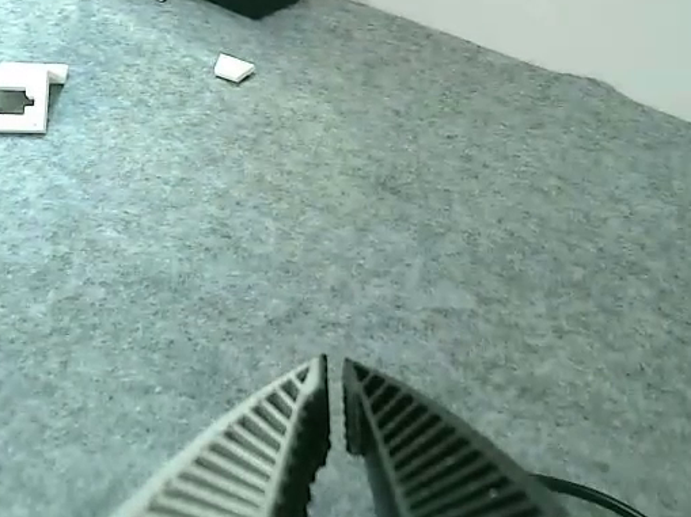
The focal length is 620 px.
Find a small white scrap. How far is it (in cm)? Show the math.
Position in the image: (230, 68)
Edge pixels: (216, 64), (248, 74)
Size in pixels = √((248 − 216)² + (74 − 64)²) = 34 px
True size ≈ 1.8 cm
Distance = focal length × true size / size in pixels = 620 × 1.8 / 34 = 32.8 cm
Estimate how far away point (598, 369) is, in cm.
24.3
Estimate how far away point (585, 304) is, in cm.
26.5
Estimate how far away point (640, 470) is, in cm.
21.5
